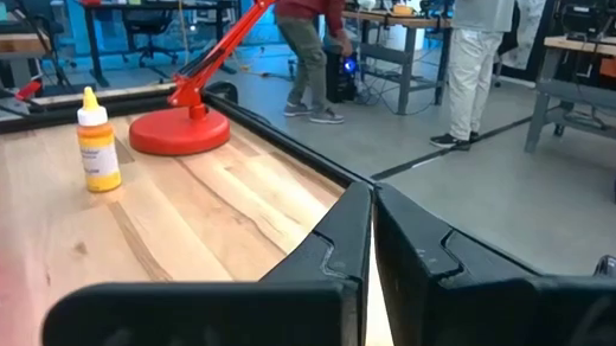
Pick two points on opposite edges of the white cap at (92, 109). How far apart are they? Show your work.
True size ≈ 3.7 cm
Edges: (92, 93), (92, 126)
Size in the image = 126 - 93 = 33 px
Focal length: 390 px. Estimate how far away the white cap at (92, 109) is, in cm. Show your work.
Distance from the camera = focal length · true size / size in the image = 390 · 3.7 / 33 = 43.7 cm
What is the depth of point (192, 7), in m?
3.546
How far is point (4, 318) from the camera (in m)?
0.280
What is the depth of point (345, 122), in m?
2.822
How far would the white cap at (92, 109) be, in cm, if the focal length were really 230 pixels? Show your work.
Distance from the camera = focal length · true size / size in the image = 230 · 3.7 / 33 = 25.8 cm
